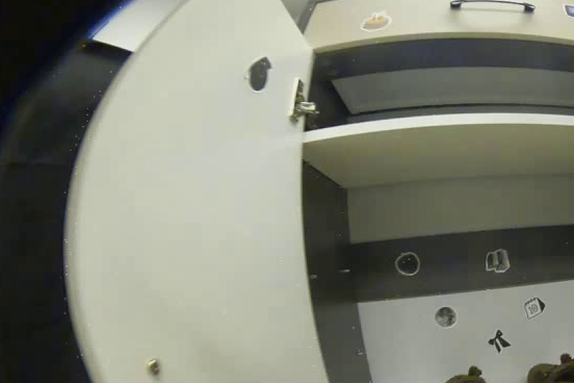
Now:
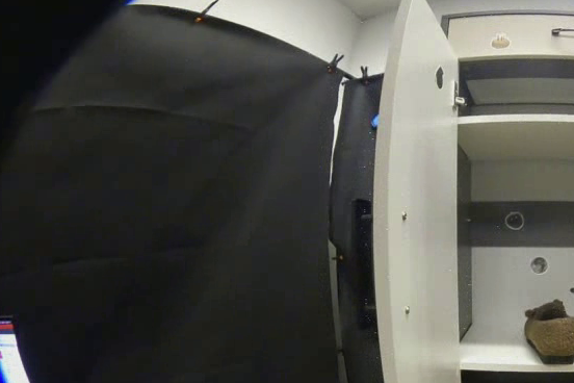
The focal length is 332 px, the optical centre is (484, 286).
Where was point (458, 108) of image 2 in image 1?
[303, 118]
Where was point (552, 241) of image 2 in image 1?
[459, 285]
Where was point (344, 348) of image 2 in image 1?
out of view
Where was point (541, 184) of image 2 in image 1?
[437, 212]
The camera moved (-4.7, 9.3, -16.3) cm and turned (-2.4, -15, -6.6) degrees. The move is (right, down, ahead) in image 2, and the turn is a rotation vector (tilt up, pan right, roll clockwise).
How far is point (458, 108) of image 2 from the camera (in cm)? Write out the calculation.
In image 1: (303, 118)
Lens distortion: too large to triangulate
Depth by eye: about 46.6 cm
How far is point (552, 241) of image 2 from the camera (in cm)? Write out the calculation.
In image 1: (459, 285)
Lens distortion: too large to triangulate
Depth by eye: about 74.3 cm
